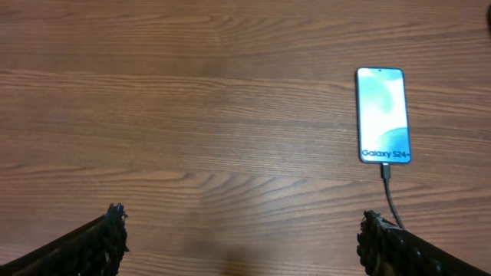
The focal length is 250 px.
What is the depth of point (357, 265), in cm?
34.8
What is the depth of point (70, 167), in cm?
39.2
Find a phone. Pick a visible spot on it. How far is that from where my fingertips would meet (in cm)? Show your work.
Where the fingertips would meet: at (243, 226), depth ≈ 9.5 cm
Phone: at (382, 106), depth ≈ 39.3 cm
Ahead = object depth - fingertip depth = 39.3 - 9.5 = 29.8 cm
Right of the fingertips ≈ 21.7 cm
Down from the fingertips ≈ -8.5 cm
Straight-line distance = sqrt(ahead^2 + right^2 + down^2) = sqrt(29.8^2 + 21.7^2 + (-8.5)^2) = 37.8 cm
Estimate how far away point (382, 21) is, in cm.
43.9
